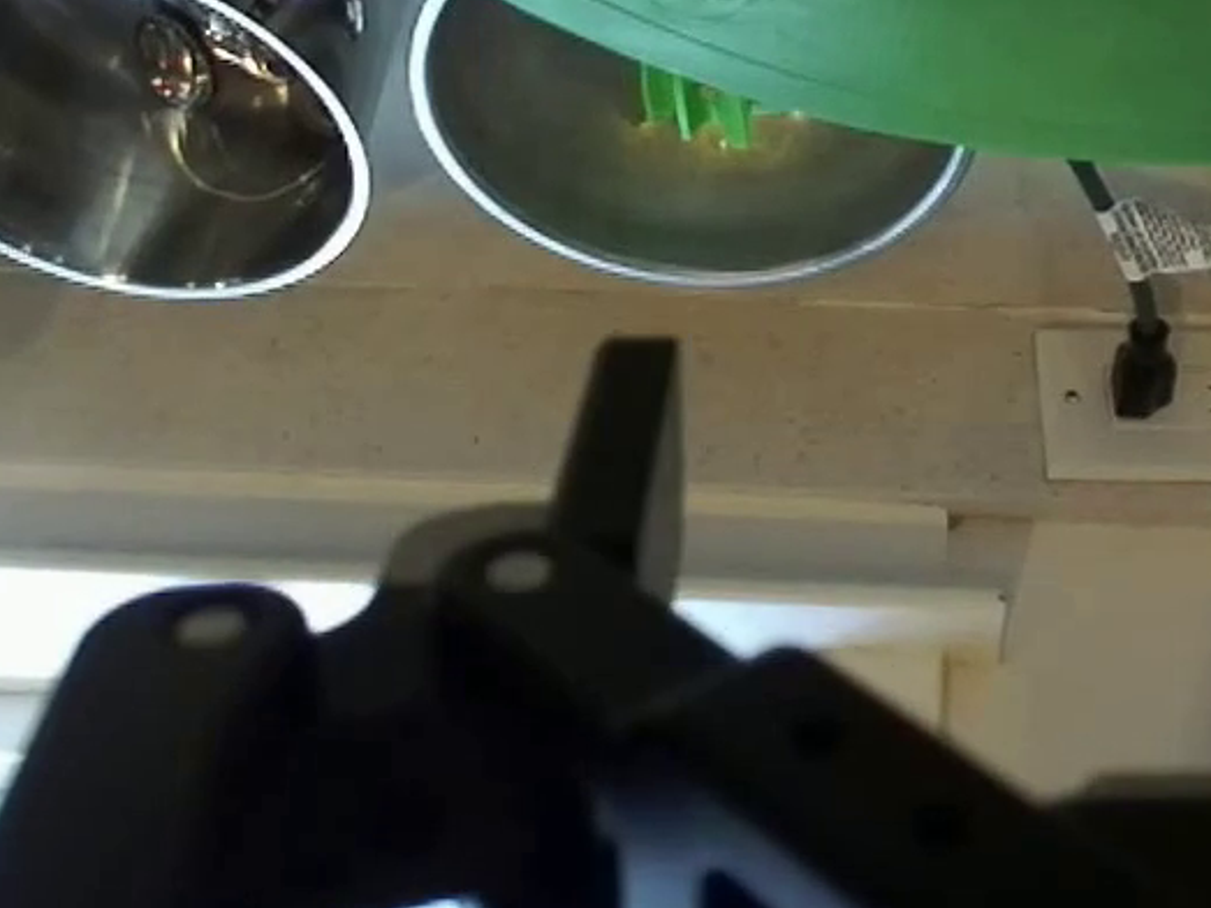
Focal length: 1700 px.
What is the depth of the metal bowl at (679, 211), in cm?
62.5
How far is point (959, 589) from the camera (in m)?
0.683
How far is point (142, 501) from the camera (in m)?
0.708
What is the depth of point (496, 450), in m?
0.727
